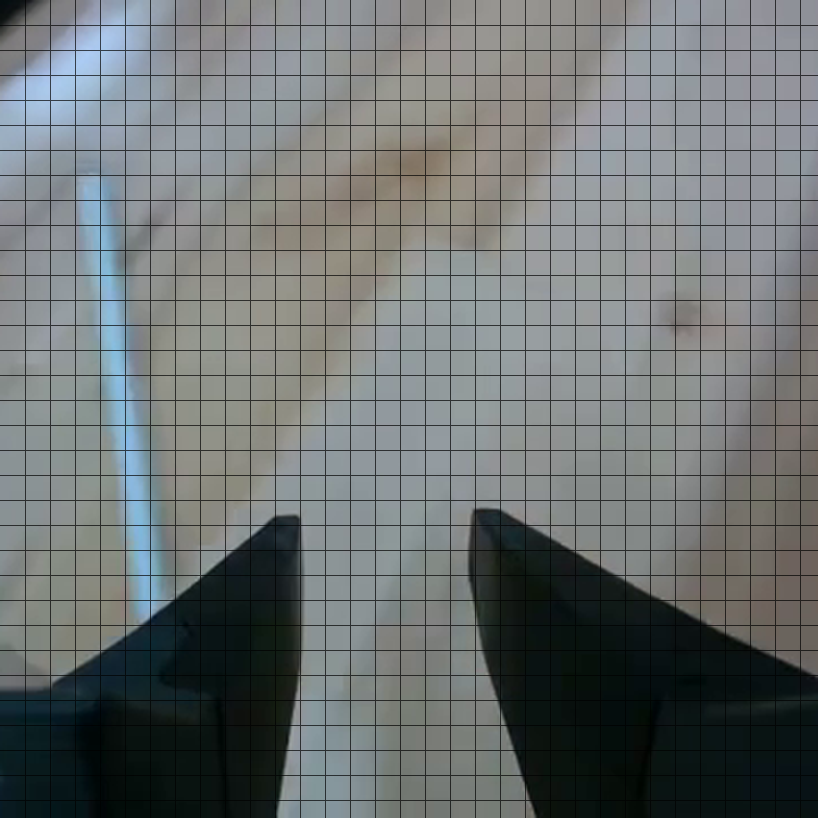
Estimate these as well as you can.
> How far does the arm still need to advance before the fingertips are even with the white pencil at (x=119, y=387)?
The white pencil at (x=119, y=387) is 0.100 metres ahead.
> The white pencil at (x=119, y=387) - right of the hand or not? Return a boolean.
False
